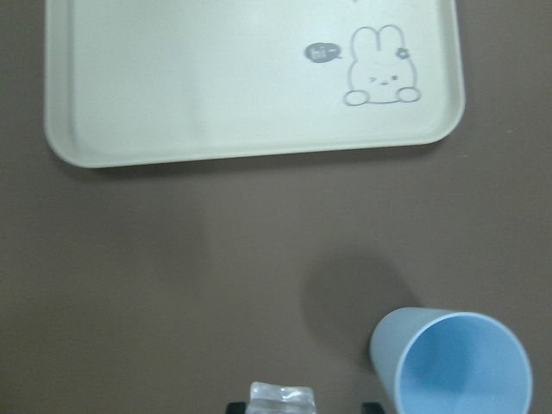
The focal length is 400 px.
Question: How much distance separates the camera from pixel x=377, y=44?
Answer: 12.4 in

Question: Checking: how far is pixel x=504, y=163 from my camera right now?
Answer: 12.4 in

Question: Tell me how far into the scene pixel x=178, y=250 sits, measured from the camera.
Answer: 11.6 in

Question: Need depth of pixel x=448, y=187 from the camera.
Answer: 12.2 in

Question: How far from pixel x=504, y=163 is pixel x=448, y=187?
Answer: 2.0 in

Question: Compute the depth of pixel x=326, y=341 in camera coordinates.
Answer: 11.6 in

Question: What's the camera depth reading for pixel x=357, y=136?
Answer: 12.1 in

